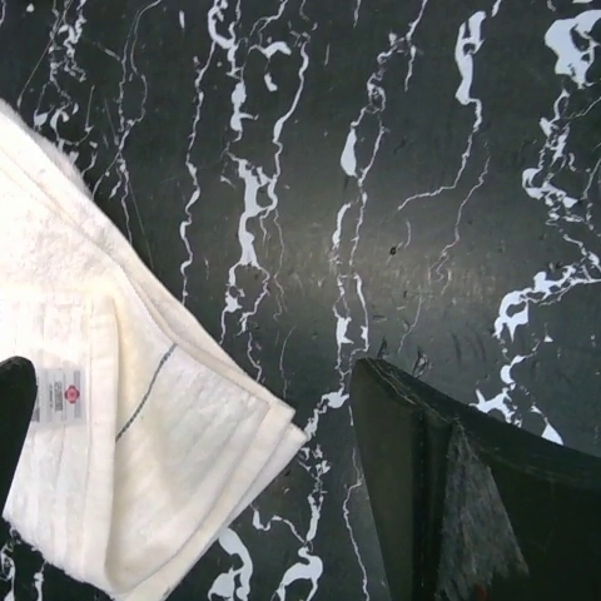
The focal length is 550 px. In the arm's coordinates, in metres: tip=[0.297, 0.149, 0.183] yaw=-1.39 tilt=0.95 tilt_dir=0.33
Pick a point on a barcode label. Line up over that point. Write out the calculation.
Barcode label: pixel (59, 400)
Where the gripper would land: (262, 352)
Offset right in the image ≈ -0.108 m
Offset up in the image ≈ -0.026 m
Image right, in the arm's axes = (cos(yaw), sin(yaw)) = (cos(-1.39), sin(-1.39)) = (0.180, -0.984)
Image up, in the arm's axes = (-sin(yaw), cos(yaw)) = (0.984, 0.180)
Move = offset right * image right + offset up * image up = -0.108 * (0.180, -0.984) + (-0.026) * (0.984, 0.180) = (-0.045, 0.102) m
Goal = tip + move = (0.297, 0.149) + (-0.045, 0.102) = (0.252, 0.251) m
Length of the move = sqrt((-0.045)^2 + 0.102^2) = 0.111 m
Lined up before moving (within 0.02 m)? 0.111 >= 0.02, so no
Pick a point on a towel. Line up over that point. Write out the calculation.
Towel: pixel (163, 438)
Where the gripper would land: (262, 352)
Offset right in the image ≈ -0.053 m
Offset up in the image ≈ -0.047 m
Image right, in the arm's axes = (cos(yaw), sin(yaw)) = (cos(-1.39), sin(-1.39)) = (0.180, -0.984)
Image up, in the arm's axes = (-sin(yaw), cos(yaw)) = (0.984, 0.180)
Move = offset right * image right + offset up * image up = -0.053 * (0.180, -0.984) + (-0.047) * (0.984, 0.180) = (-0.056, 0.044) m
Goal = tip + move = (0.297, 0.149) + (-0.056, 0.044) = (0.241, 0.193) m
Length of the move = sqrt((-0.056)^2 + 0.044^2) = 0.071 m
Lined up before moving (within 0.02 m)? 0.071 >= 0.02, so no
